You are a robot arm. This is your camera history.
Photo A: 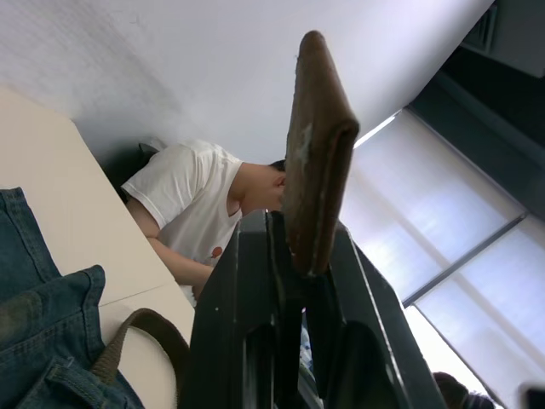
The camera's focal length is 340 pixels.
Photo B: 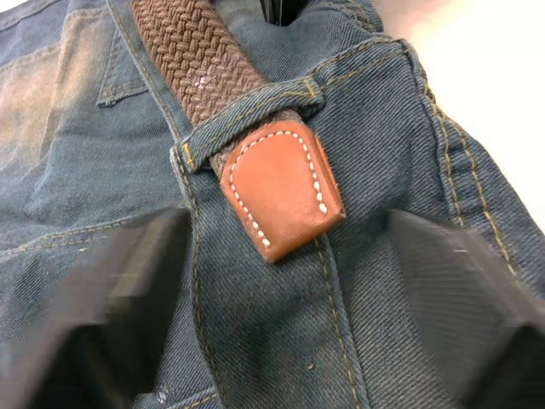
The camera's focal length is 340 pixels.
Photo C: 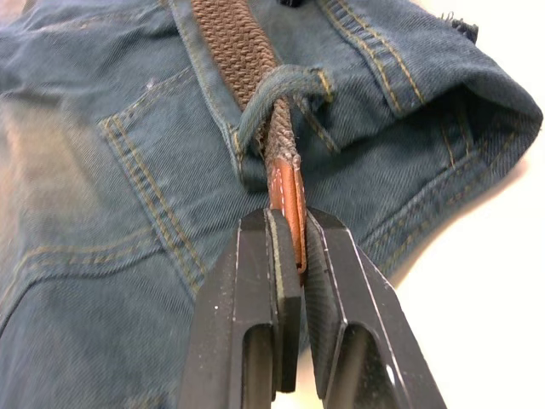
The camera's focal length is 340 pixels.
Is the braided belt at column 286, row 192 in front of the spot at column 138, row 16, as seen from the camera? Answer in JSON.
{"estimate": true}
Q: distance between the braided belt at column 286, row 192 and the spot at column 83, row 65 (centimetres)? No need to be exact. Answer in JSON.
{"estimate_cm": 17}
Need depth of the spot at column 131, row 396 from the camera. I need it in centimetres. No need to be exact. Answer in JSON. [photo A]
{"estimate_cm": 32}
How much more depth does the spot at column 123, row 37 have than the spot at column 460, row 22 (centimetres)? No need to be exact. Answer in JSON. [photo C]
{"estimate_cm": 8}
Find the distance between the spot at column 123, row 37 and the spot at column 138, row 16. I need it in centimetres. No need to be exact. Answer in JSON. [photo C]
{"estimate_cm": 2}
